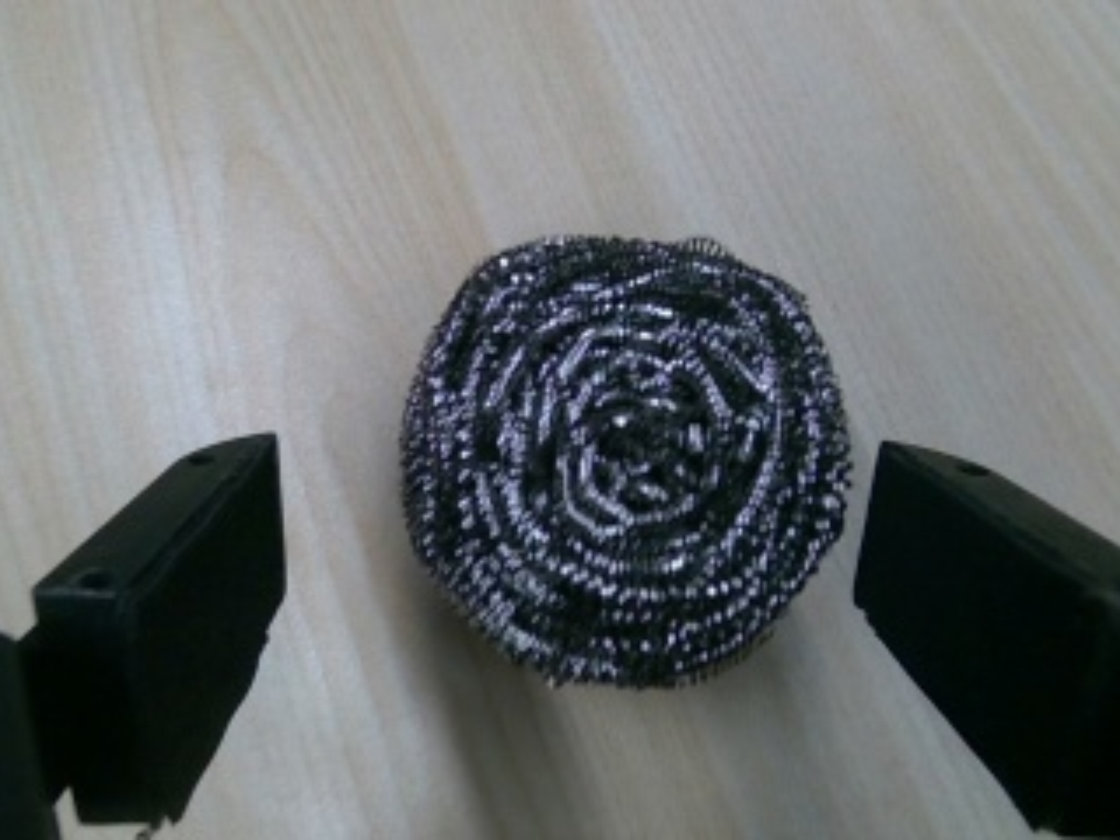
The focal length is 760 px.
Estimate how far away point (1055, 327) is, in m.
0.125
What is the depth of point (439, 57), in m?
0.141
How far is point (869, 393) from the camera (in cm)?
12.7
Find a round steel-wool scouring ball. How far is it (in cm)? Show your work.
Position in the image: (624, 446)
Edges: (404, 462), (848, 462)
Apparent size = 848 − 404 = 444 px
Physical size ≈ 5.4 cm
Depth = focal length × physical size / apparent size = 760 × 5.4 / 444 = 9.2 cm
